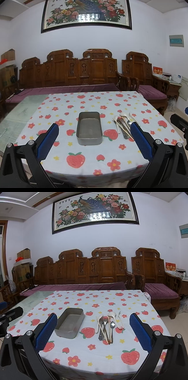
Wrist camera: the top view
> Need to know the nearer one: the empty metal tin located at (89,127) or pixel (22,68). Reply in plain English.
The empty metal tin located at (89,127) sits closer.
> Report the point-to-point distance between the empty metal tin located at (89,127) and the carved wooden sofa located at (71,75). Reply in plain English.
Around 124.2cm.
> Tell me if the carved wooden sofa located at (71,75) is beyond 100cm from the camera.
yes
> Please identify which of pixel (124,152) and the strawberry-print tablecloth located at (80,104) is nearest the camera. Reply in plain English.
Pixel (124,152) is closer.
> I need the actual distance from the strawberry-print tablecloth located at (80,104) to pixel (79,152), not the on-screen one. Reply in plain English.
About 43.9cm.
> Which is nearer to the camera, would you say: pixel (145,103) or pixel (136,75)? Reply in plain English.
Looks like pixel (145,103).
